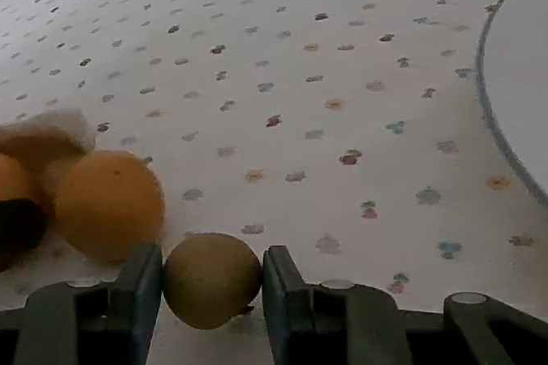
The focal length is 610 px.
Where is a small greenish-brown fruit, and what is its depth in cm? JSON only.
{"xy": [210, 281], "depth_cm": 12.5}
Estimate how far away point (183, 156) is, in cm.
24.9
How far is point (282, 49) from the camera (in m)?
0.296
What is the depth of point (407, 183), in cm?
19.6
